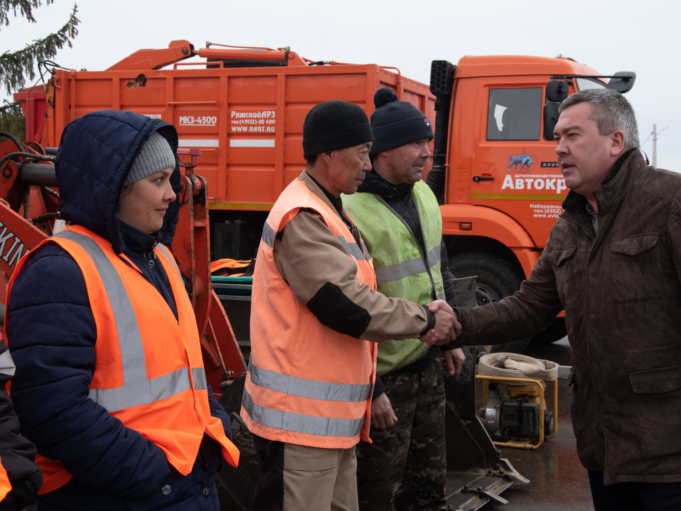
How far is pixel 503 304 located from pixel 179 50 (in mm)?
6157

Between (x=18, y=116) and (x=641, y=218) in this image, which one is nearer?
(x=641, y=218)

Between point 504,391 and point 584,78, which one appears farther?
point 584,78

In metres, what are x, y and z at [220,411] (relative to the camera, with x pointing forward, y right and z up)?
(1.84, -0.35, -0.45)

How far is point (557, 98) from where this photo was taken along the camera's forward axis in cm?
574

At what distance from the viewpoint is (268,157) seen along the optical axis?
7189 mm

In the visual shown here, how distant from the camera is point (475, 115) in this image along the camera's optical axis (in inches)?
247

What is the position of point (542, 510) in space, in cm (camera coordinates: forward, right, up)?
(360, 115, -145)

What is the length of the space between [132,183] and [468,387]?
104 inches

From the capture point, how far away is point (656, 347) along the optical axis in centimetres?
198

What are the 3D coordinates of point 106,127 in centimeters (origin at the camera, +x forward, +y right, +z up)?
(160, -59, 32)

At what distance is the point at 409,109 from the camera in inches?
109

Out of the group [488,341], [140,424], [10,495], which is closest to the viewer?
[10,495]

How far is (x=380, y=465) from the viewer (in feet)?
8.32

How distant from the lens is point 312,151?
7.33 ft

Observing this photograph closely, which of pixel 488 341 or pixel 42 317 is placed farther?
pixel 488 341

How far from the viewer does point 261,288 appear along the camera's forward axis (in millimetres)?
2133

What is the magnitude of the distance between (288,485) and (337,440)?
20cm

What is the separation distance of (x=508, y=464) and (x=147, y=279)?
2884 mm

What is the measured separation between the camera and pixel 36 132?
8.97m

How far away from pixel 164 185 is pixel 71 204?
0.24m

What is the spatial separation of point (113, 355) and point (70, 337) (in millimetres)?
120

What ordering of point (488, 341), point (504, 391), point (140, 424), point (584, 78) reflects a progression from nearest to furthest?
point (140, 424) < point (488, 341) < point (504, 391) < point (584, 78)
